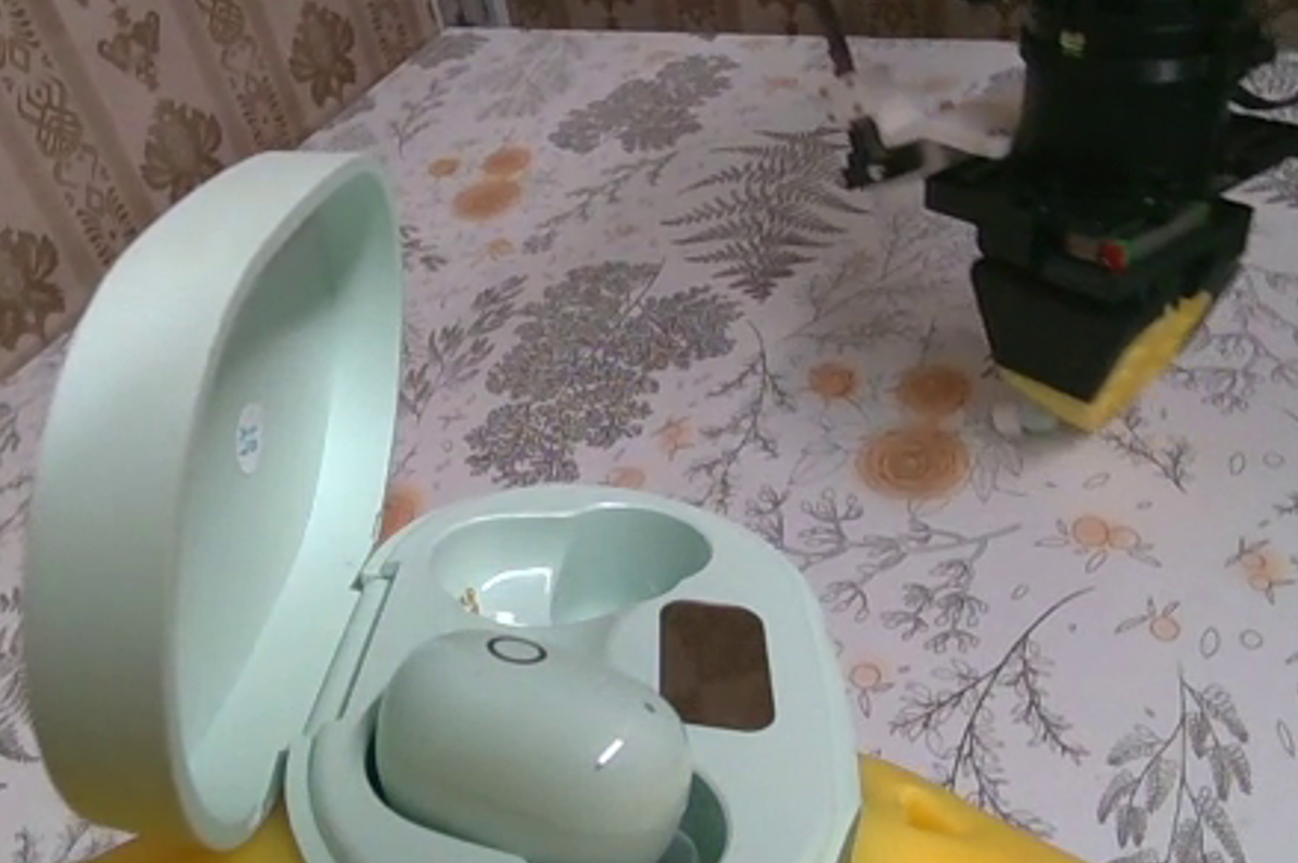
The earbud near (521,749) — real length in meters? 0.020
Planning a pinch grasp on the earbud near (521,749): how wide is it in meters? 0.013
How much distance separates the camera from the mint charging case near (220,616) in meters? 0.084
Which is more close to camera, the earbud near (521,749) or the case lid near (258,468)? earbud
